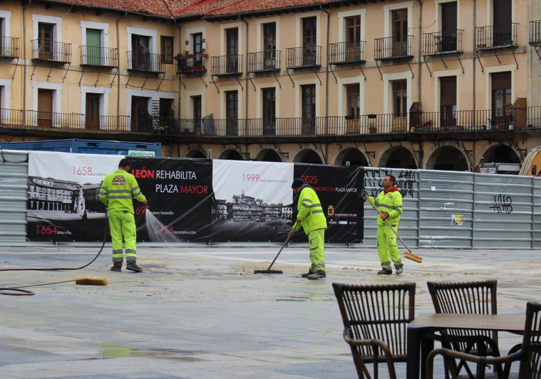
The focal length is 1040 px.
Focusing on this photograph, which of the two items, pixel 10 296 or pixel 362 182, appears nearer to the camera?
pixel 10 296

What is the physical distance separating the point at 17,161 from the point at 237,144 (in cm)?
3341

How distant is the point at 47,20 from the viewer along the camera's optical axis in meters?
53.4

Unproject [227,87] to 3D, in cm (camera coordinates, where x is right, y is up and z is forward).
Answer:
(-237, 558, 5707)

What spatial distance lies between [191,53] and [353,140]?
40.0 ft

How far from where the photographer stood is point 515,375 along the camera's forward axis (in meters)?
5.67

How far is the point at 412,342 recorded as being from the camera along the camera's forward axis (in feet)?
17.3

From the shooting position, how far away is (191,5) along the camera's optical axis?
60.3 meters

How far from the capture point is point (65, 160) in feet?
77.6

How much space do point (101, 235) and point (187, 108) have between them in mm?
34788

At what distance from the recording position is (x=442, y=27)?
163 ft

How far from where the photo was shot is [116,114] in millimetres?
55957

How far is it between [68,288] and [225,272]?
14.8 ft

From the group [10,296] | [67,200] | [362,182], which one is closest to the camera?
[10,296]

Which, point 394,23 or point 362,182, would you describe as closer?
point 362,182

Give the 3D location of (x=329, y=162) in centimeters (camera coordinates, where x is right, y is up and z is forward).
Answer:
(292, 133, 5226)

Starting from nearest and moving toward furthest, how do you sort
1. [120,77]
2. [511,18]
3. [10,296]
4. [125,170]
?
[10,296] → [125,170] → [511,18] → [120,77]

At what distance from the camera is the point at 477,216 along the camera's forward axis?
30.8 metres

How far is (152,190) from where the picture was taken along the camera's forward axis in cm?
2542

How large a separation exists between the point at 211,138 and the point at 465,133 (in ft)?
49.6

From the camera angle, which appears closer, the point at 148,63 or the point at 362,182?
the point at 362,182

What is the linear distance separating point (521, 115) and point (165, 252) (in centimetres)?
2617

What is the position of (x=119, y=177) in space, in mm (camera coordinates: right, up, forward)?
(-2475, 191, 17143)
